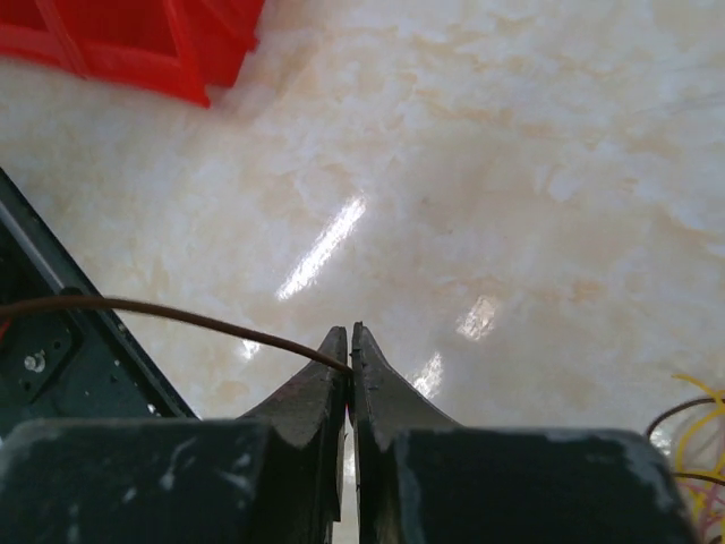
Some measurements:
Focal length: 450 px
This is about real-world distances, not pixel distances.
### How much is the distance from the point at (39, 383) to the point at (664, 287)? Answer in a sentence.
The segment joining the point at (39, 383) and the point at (664, 287) has a length of 40.5 centimeters.

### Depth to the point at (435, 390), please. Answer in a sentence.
The z-distance from the camera to the point at (435, 390) is 23.8 centimeters.

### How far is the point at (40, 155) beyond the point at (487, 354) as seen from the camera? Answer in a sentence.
Along the optical axis, the point at (40, 155) is offset behind the point at (487, 354) by 14.0 centimeters.

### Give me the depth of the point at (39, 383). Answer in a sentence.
The point at (39, 383) lies at roughly 32.3 centimeters from the camera.

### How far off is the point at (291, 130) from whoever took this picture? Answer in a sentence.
The camera is separated from the point at (291, 130) by 29.0 centimeters.

